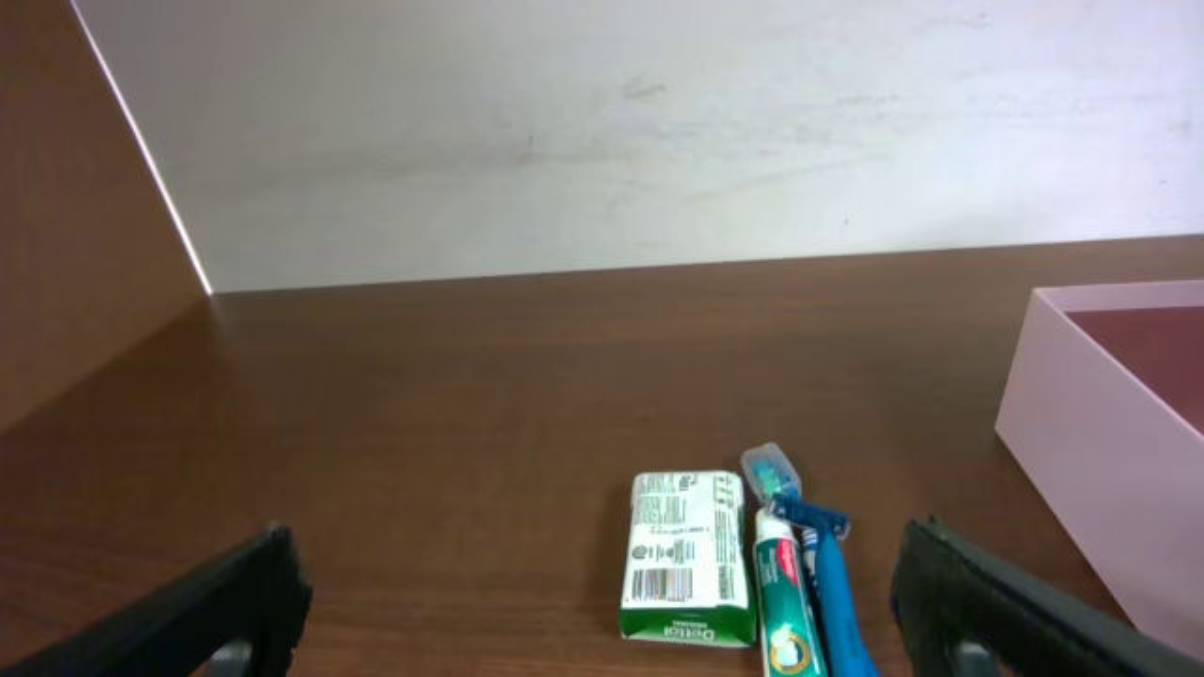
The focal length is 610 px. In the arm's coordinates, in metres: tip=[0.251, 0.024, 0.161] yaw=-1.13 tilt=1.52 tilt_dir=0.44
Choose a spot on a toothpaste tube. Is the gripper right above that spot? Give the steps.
Toothpaste tube: at (792, 642)
Spot straight below the gripper: below the picture
Error right in the picture ≈ 0.061 m
Error up in the picture ≈ 0.086 m
Picture right, in the arm's axes = (cos(yaw), sin(yaw)) = (cos(-1.13), sin(-1.13)) = (0.427, -0.904)
Picture up, in the arm's axes = (-sin(yaw), cos(yaw)) = (0.904, 0.427)
Move = error right * picture right + error up * picture up = 0.061 * (0.427, -0.904) + 0.086 * (0.904, 0.427) = (0.104, -0.018) m
New position = tip + move = (0.251, 0.024) + (0.104, -0.018) = (0.355, 0.006) m
Distance to move = sqrt(0.104^2 + (-0.018)^2) = 0.106 m
Lined up (within 0.02 m)? 0.106 >= 0.02, so no
